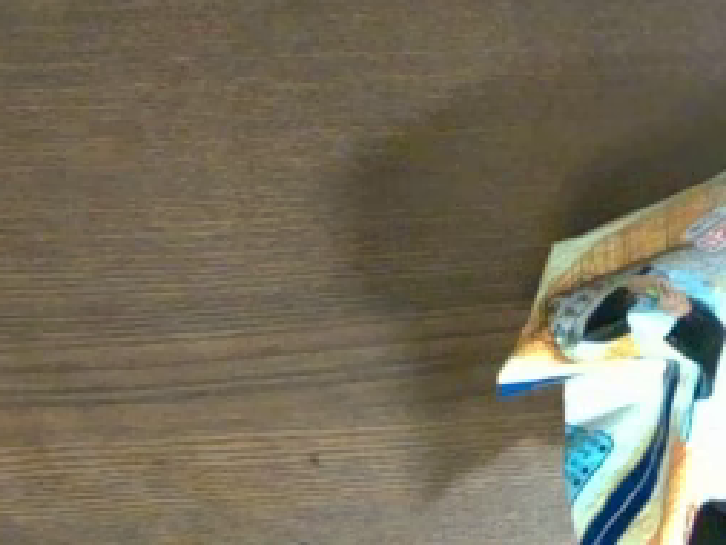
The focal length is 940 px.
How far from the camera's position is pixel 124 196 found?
1.044 ft

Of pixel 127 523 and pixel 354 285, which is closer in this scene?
pixel 127 523

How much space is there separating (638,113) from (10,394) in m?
0.251

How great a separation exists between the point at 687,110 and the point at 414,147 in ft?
0.352

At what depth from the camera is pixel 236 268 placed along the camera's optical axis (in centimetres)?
32.6

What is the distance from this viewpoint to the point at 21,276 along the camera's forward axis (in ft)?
1.012

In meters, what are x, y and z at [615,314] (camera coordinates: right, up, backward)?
(0.071, -0.012, -0.282)

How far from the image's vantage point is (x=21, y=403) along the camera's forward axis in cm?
30.6

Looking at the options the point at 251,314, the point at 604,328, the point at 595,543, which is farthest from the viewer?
the point at 251,314

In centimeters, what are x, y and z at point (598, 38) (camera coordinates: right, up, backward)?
(8.7, 8.9, -36.3)

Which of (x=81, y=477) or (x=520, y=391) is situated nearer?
(x=81, y=477)

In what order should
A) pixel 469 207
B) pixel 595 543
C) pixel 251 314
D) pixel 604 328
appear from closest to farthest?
pixel 604 328 < pixel 595 543 < pixel 251 314 < pixel 469 207

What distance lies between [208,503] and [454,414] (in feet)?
0.302

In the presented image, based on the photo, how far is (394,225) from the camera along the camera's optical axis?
1.115 feet

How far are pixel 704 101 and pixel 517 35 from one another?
7.6 cm

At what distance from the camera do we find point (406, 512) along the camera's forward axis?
333 mm

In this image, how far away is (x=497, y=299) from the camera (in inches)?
13.65

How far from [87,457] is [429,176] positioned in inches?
6.15

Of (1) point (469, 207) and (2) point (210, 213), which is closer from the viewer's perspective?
(2) point (210, 213)

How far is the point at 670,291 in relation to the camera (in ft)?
0.907

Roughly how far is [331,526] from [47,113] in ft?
0.573

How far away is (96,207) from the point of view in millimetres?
316

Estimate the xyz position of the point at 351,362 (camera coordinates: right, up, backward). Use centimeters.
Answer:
(-0.5, -3.2, -33.3)
